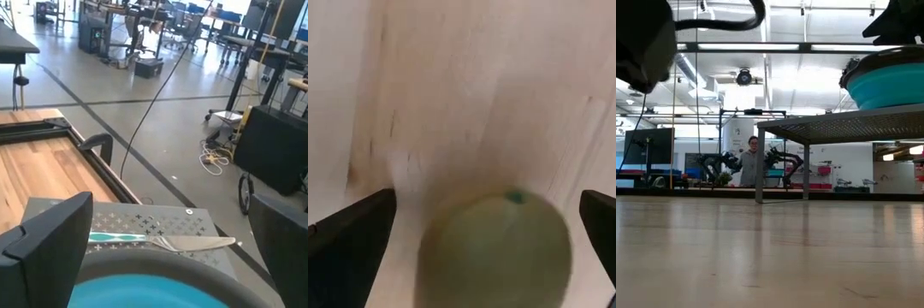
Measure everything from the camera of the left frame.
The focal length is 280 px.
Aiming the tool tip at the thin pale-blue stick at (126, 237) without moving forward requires 1.4 inches left and 5.3 inches down.
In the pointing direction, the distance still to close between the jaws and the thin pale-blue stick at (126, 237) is 6.2 inches.
